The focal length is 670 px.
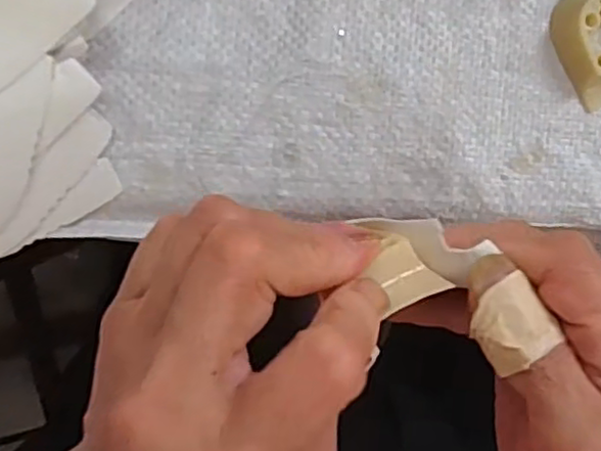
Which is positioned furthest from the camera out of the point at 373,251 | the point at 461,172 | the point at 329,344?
the point at 461,172

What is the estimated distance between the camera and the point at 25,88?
24.5 centimetres

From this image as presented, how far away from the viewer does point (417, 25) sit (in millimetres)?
260

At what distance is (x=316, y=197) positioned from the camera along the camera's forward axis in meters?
0.264

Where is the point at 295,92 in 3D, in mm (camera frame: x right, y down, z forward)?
(0, -51, 262)

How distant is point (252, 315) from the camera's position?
0.540 ft

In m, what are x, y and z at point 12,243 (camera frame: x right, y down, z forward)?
(-0.098, 0.006, 0.265)

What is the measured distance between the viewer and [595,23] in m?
0.241

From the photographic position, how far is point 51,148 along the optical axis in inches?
10.08

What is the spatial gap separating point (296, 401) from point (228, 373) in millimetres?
23

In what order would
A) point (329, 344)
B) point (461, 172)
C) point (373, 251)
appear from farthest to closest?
1. point (461, 172)
2. point (373, 251)
3. point (329, 344)

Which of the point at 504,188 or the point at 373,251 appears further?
the point at 504,188

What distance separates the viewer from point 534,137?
260mm

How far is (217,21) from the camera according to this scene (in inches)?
10.33

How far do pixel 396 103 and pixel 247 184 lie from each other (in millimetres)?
65

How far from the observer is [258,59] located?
0.262 metres

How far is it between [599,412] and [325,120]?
0.489 feet

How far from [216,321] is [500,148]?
15.2cm

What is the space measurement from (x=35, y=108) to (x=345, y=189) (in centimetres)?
10.9

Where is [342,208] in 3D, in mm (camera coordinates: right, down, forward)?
(18, -7, 265)

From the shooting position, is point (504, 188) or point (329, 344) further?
point (504, 188)

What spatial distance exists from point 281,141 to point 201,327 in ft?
0.390

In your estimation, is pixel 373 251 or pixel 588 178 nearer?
pixel 373 251
